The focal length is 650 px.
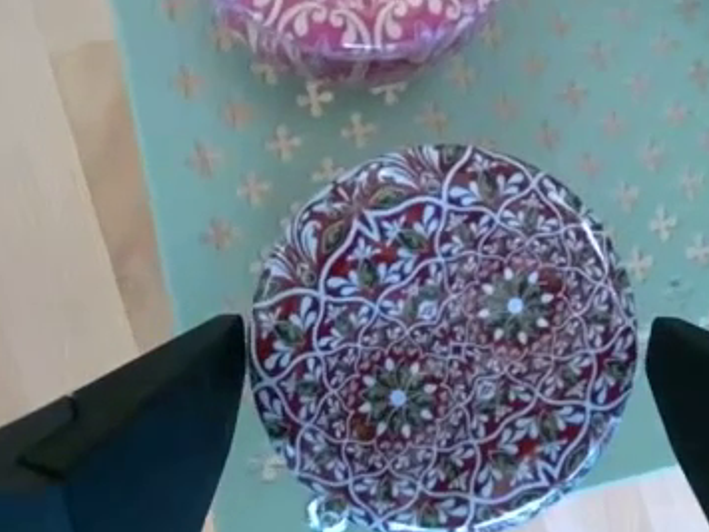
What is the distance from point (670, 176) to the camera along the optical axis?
14.2 cm

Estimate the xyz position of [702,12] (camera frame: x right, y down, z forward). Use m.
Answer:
(0.080, -0.058, 0.141)

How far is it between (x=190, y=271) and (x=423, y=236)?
59 mm

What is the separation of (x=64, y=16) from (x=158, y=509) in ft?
0.781

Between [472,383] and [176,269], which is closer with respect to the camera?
[472,383]

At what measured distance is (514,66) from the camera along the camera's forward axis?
0.453 feet

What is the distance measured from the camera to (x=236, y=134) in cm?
13.4

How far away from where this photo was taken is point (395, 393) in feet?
0.321

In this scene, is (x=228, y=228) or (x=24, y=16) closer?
(x=228, y=228)

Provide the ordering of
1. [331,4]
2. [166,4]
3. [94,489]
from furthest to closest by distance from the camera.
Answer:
[166,4], [331,4], [94,489]

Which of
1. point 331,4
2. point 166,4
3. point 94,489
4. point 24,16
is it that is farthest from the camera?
point 24,16

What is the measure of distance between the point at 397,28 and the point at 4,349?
229 mm

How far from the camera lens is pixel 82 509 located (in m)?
0.064

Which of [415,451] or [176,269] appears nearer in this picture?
[415,451]

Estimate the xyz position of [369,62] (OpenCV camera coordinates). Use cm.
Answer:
(0.2, -3.2, 10.2)

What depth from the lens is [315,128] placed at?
135 millimetres

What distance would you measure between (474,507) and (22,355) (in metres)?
0.220

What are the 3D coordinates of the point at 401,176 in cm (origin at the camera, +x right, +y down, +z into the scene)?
(0.7, -1.3, 9.5)

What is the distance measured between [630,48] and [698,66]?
0.017m

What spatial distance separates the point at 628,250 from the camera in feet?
0.465

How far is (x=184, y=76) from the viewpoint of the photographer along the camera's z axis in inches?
5.22

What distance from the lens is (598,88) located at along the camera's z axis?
0.458ft
